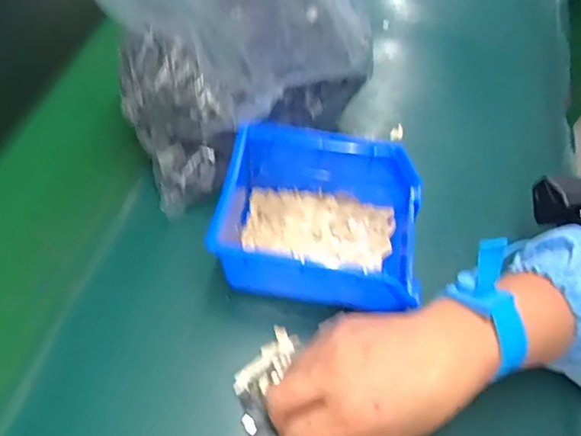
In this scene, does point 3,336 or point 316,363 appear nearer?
point 316,363

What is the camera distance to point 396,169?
0.373 meters

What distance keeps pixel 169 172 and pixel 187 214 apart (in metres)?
0.036

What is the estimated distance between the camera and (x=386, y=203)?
0.403 meters

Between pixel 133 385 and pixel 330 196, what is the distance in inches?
8.07

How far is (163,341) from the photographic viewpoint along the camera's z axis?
387mm

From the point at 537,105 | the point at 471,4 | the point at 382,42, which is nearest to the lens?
the point at 537,105

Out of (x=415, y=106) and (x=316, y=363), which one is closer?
(x=316, y=363)

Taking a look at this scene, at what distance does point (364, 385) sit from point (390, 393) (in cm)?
1.5

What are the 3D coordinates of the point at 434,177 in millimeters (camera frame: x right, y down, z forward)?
(129, -36, 456)

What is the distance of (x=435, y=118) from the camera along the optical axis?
1.598 feet

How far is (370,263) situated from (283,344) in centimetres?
8.9

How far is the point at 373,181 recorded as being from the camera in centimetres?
38.8

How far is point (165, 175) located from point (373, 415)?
237 mm

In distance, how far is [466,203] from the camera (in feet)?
1.467

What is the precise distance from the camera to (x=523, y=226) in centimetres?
43.0

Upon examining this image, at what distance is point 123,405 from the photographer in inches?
14.41

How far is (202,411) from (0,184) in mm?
408

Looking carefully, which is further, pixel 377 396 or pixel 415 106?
pixel 415 106

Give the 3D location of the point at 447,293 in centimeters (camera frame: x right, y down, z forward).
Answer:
(9.3, 4.5, 30.3)

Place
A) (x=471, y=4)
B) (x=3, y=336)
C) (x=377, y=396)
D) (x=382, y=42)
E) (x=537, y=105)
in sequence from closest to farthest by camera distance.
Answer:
(x=377, y=396), (x=3, y=336), (x=537, y=105), (x=382, y=42), (x=471, y=4)

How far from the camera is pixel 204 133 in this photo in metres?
0.370

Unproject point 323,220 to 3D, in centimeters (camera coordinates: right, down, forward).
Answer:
(2.6, 0.2, 39.6)
